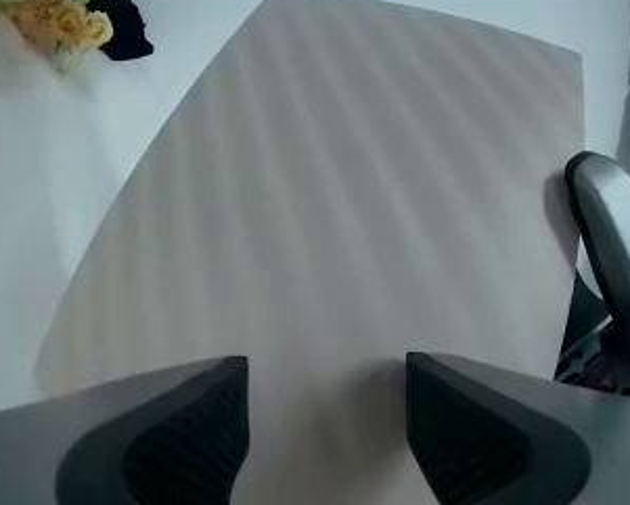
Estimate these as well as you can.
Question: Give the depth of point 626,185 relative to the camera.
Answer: That's 9.5 cm.

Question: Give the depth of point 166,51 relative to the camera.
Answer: That's 54.5 cm.

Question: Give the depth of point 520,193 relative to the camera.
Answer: That's 12.1 cm.

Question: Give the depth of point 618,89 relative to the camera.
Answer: That's 103.8 cm.

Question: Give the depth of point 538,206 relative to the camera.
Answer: That's 11.8 cm.

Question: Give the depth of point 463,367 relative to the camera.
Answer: That's 8.5 cm.

